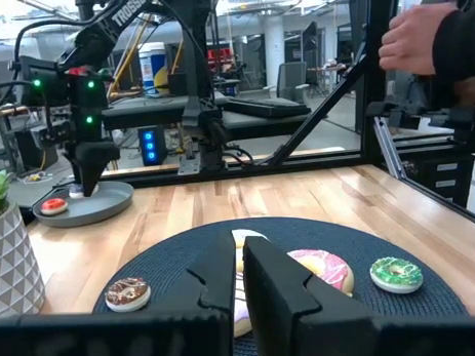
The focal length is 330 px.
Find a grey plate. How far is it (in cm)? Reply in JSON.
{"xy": [95, 208], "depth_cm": 62.9}
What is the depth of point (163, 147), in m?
0.833
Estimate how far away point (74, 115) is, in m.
0.564
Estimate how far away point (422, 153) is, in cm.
75.6
